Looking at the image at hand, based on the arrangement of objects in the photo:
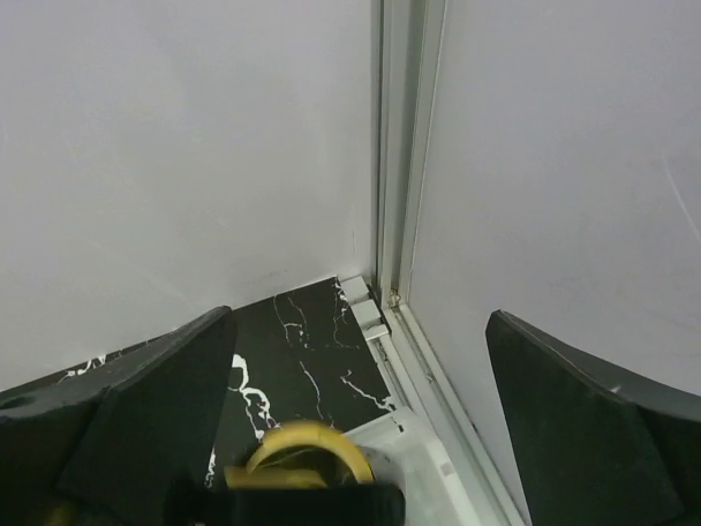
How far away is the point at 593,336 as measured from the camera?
0.203 meters

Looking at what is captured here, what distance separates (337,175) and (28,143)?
0.617 ft

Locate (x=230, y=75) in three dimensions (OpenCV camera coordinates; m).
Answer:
(-0.066, -0.102, 0.246)

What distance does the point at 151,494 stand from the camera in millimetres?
95

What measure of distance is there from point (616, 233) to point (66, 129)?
26.6 centimetres

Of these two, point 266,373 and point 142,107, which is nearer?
point 142,107

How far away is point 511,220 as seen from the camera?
0.775 ft

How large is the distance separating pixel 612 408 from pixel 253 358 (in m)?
0.357

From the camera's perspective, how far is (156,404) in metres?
0.097

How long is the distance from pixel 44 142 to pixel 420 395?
0.323m

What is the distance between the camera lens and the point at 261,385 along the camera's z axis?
38.5 cm

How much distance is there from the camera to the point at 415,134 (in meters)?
0.293

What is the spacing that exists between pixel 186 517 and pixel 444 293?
0.274 metres

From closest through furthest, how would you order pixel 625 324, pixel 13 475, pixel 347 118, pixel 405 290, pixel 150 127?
1. pixel 13 475
2. pixel 625 324
3. pixel 150 127
4. pixel 347 118
5. pixel 405 290

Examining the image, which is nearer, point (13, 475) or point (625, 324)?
point (13, 475)

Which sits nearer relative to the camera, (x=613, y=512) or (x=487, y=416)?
(x=613, y=512)

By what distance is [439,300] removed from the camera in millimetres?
370

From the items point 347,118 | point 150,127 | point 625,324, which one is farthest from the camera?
point 347,118

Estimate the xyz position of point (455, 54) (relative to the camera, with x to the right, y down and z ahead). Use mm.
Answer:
(55, -108, 231)

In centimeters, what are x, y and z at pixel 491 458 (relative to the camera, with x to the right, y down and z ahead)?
(11.7, 16.2, 36.9)

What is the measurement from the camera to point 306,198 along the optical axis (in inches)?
13.65

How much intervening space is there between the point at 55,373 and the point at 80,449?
0.400 meters

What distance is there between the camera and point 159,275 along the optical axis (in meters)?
0.353
